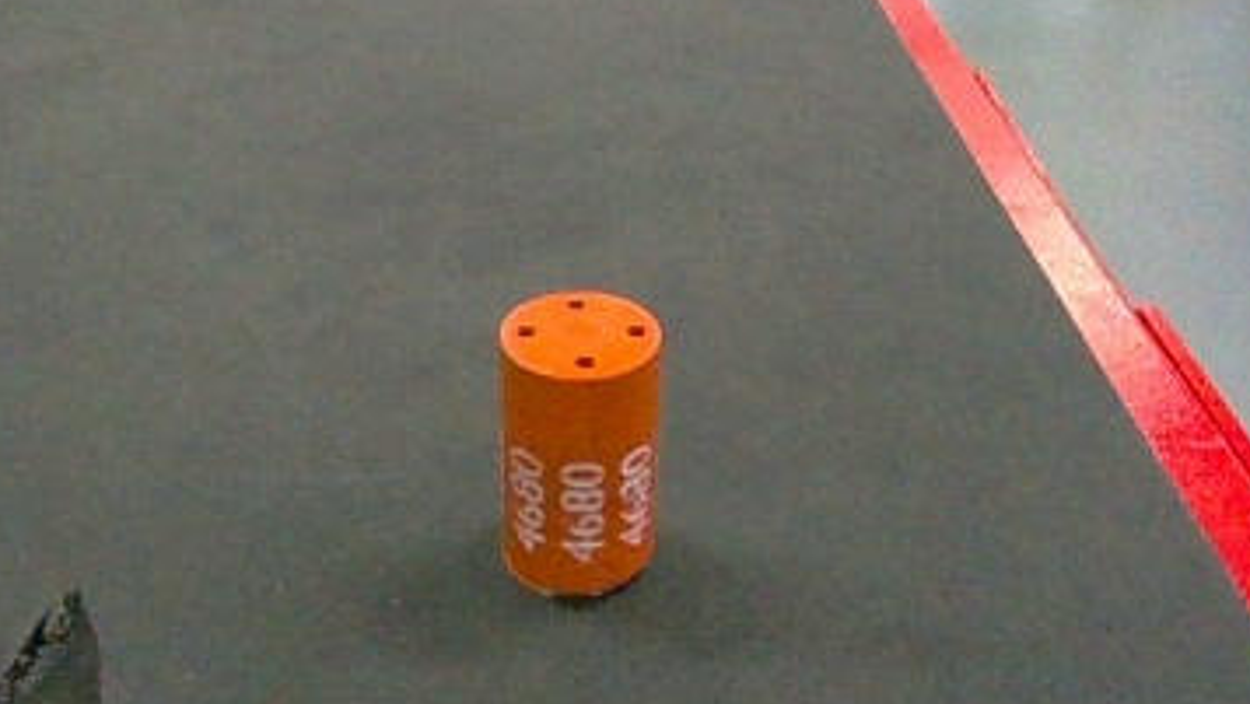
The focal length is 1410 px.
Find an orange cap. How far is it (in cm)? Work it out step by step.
Position in the image: (586, 443)
Endpoints: (581, 292), (581, 600)
Apparent size = 600 - 292 = 308 px
True size ≈ 8.9 cm
Distance from the camera = focal length · true size / apparent size = 1410 · 8.9 / 308 = 40.7 cm
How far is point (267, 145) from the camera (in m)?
0.706
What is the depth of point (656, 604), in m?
0.403
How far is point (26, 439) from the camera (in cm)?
47.8
